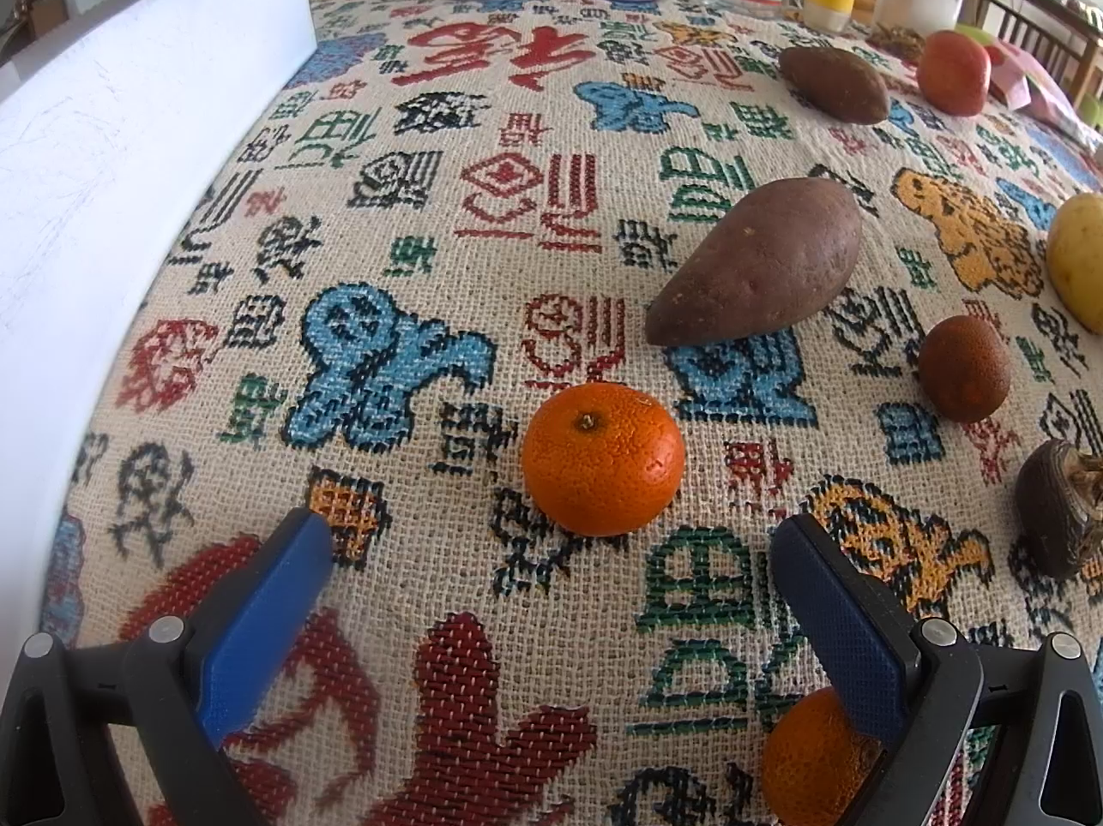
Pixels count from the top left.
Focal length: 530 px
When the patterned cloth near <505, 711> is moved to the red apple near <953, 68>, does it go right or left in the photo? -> Right.
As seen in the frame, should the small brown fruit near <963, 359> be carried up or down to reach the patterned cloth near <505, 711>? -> Down.
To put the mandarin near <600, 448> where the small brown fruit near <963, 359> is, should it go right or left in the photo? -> Right.
